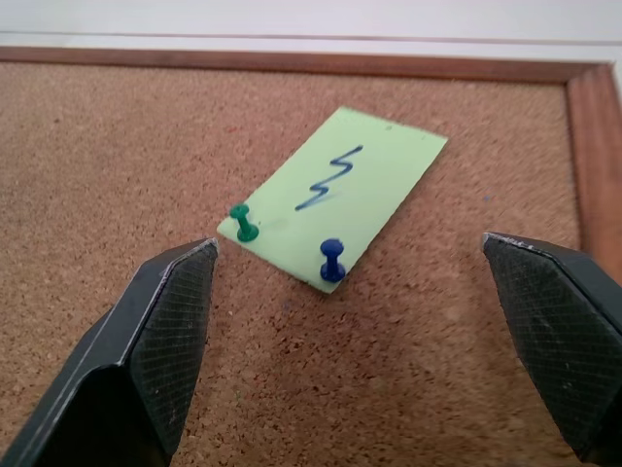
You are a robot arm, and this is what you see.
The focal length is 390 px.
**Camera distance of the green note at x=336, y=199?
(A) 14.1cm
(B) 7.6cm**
A

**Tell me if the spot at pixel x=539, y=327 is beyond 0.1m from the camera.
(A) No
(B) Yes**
A

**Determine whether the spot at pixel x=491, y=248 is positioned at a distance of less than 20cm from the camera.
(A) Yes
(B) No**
A

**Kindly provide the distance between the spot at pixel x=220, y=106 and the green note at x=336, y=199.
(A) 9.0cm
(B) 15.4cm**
A

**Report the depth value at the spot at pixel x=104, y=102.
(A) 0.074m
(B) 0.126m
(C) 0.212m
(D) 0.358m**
C

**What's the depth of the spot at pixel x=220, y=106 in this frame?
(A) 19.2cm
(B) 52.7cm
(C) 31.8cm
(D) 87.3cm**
A

